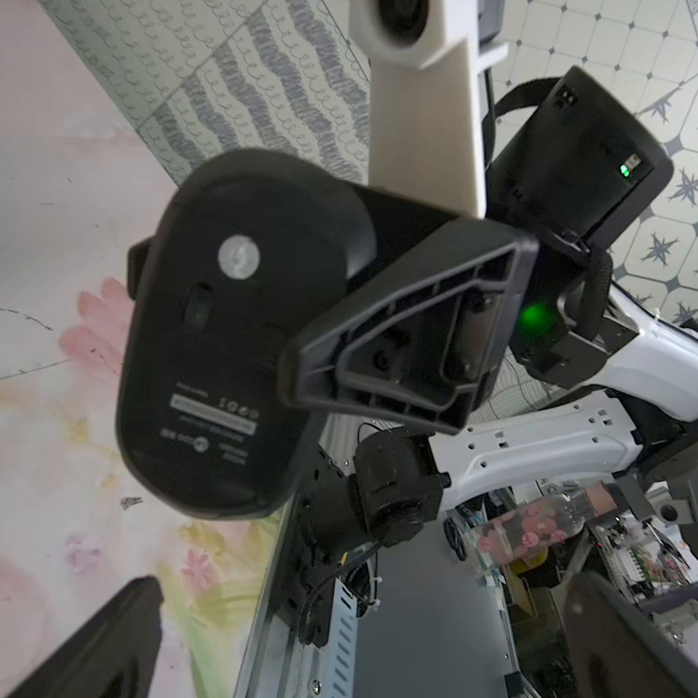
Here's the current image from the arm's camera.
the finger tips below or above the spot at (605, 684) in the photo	Above.
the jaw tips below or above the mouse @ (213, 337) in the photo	Below.
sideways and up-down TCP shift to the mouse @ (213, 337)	0.040 m left and 0.033 m up.
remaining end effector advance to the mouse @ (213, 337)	0.047 m.
